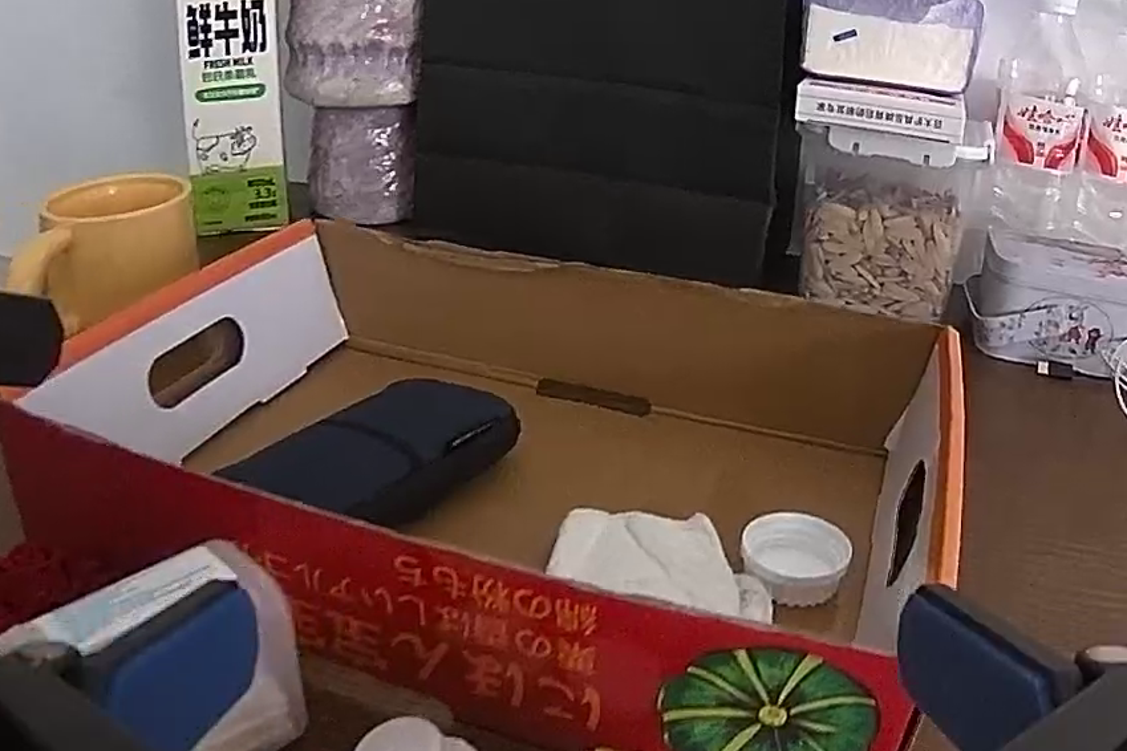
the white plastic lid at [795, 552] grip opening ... 0.040 metres
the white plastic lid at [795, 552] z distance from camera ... 0.349 metres
